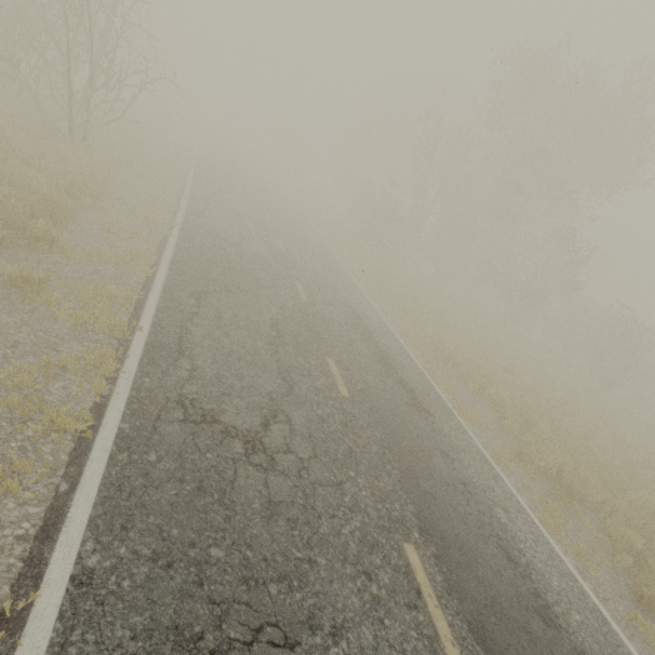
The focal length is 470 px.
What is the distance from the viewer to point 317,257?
2034 centimetres

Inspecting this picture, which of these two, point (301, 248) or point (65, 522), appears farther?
point (301, 248)

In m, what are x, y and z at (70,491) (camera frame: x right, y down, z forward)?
(-2.33, 1.51, 4.60)

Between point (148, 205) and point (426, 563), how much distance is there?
13395mm

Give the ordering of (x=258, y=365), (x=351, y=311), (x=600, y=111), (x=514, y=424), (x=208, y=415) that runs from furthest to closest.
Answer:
(x=600, y=111) → (x=351, y=311) → (x=514, y=424) → (x=258, y=365) → (x=208, y=415)

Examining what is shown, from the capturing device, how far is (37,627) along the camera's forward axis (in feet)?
11.3

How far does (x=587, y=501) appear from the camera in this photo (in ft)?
34.9

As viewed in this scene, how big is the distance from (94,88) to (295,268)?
8.11 metres

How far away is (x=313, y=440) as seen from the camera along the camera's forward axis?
700cm

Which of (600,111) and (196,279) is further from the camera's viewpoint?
(600,111)

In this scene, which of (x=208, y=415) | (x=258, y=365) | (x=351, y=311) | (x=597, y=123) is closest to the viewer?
(x=208, y=415)

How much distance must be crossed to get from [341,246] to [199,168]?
8654 millimetres

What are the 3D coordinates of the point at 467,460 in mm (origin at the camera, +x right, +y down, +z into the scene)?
(2807, 2642, 9109)

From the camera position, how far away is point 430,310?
2161 centimetres

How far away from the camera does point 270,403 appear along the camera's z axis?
292 inches

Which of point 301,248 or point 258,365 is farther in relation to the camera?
point 301,248

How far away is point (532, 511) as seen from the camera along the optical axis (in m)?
8.82

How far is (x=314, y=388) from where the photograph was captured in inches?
338

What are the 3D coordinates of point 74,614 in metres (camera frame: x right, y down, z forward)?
(-1.81, 2.09, 3.60)

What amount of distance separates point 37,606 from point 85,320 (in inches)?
183

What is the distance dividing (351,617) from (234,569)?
121cm
